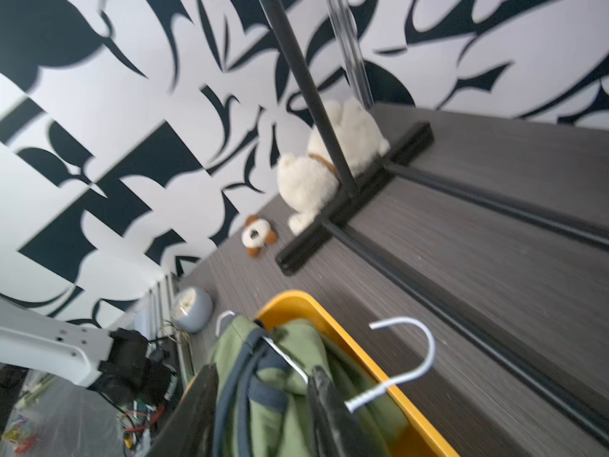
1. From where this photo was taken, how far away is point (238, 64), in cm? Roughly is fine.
around 57 cm
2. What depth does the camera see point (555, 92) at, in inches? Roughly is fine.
around 18 in
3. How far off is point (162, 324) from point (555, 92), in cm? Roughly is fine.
around 82 cm
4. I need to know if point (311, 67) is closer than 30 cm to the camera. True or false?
false
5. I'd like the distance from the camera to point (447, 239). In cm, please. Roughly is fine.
around 41 cm
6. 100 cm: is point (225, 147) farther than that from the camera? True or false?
false
